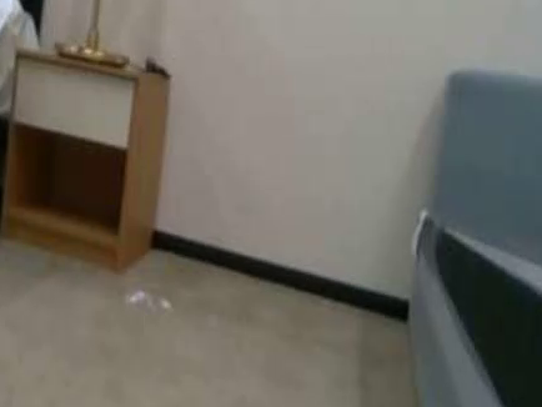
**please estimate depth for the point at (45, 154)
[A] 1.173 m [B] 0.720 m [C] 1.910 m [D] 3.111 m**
C

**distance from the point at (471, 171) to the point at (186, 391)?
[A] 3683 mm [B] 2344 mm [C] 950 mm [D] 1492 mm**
C

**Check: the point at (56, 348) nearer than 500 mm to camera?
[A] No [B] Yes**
A

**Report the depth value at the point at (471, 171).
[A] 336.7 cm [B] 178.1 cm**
B

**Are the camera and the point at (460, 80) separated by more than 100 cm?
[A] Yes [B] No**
A

